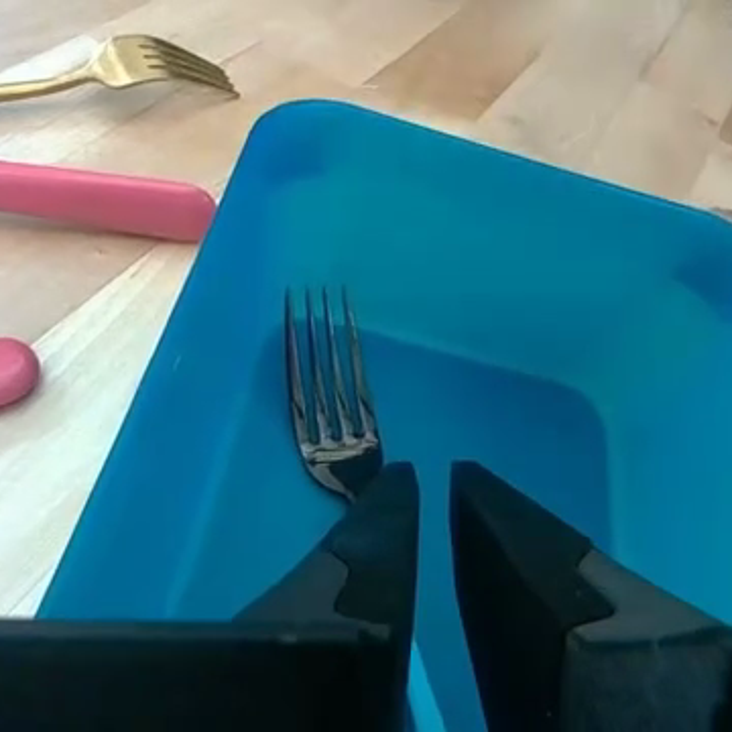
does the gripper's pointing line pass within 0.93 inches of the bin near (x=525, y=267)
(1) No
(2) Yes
1
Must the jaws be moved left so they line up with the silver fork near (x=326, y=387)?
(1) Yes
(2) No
1
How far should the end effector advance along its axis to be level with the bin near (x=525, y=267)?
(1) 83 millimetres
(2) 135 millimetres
1
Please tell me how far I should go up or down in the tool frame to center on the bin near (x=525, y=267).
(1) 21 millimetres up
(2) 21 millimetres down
1
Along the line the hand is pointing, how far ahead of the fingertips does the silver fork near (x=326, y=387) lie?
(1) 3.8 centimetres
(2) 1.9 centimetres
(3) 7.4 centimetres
3
